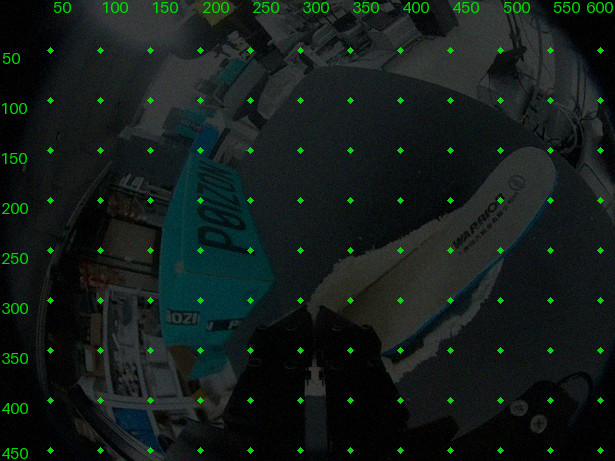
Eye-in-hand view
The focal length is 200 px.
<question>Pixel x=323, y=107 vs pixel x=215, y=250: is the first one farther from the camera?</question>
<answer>Yes.</answer>
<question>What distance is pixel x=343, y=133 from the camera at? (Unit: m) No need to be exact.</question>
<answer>0.30m.</answer>
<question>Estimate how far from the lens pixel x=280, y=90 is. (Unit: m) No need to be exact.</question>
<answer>2.35m.</answer>
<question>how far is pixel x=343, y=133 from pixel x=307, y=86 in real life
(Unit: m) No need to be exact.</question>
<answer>0.27m.</answer>
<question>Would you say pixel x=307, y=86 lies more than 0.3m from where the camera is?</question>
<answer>Yes.</answer>
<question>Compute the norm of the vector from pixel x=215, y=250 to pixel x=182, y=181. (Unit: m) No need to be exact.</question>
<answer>0.35m.</answer>
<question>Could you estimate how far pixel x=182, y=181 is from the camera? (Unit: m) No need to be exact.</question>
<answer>0.47m.</answer>
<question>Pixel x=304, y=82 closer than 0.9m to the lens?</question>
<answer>Yes.</answer>
